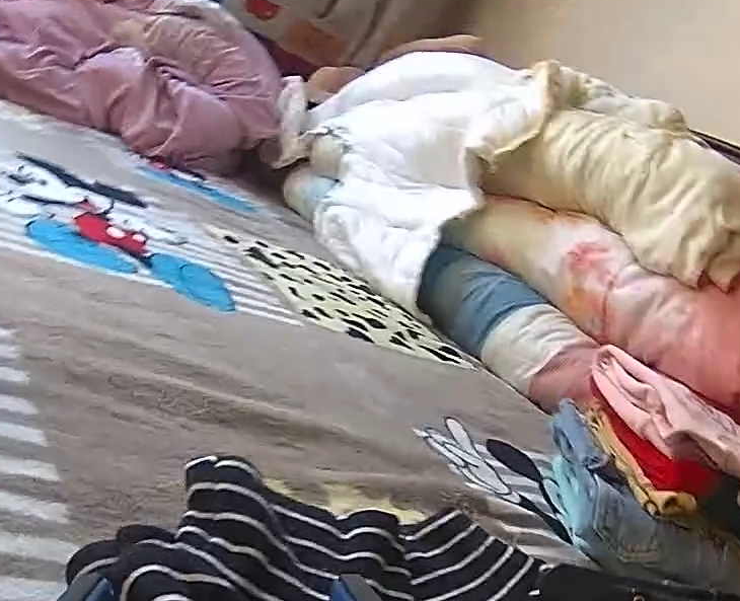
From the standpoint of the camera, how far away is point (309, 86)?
1662 mm

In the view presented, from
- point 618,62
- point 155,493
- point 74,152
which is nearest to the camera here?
point 155,493

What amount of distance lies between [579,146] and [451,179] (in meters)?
0.192

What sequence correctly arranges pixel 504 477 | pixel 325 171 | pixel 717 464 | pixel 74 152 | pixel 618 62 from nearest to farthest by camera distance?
pixel 717 464, pixel 504 477, pixel 74 152, pixel 325 171, pixel 618 62

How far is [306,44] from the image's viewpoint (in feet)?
5.895

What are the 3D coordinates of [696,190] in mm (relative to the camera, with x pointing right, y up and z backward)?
(384, 138, -822)

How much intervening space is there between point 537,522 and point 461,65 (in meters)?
0.957

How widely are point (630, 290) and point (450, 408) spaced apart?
1.026ft

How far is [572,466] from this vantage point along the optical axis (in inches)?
23.10

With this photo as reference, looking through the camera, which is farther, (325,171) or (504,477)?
(325,171)

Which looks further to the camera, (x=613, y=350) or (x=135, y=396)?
(x=613, y=350)

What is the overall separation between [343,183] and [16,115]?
522mm

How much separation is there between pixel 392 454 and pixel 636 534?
18.7 cm

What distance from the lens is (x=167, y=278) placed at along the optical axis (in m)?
0.605

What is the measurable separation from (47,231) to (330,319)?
0.294 metres

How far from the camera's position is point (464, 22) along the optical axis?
2.028m

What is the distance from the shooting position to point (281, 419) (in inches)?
17.32

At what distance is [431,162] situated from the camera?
1083mm

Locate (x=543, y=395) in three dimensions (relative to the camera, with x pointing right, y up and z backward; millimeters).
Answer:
(202, -104, -852)

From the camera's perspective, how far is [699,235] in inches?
31.12

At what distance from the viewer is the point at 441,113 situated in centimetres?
110.9

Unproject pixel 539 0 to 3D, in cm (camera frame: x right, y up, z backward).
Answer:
(47.6, 80.5, -188.7)

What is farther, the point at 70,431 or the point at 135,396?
the point at 135,396
